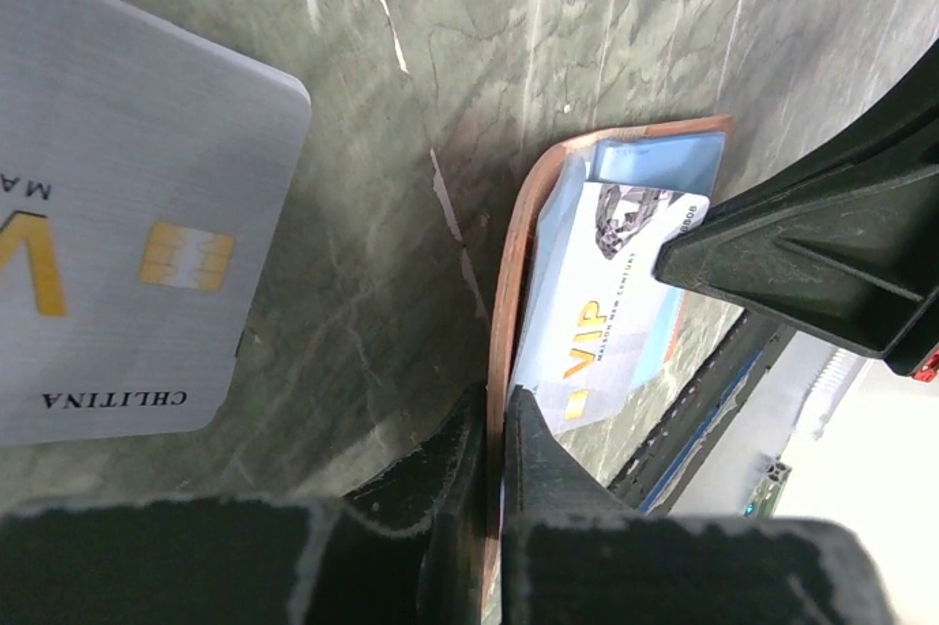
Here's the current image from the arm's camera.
the silver card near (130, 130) side relative to gripper (left/right) = Left.
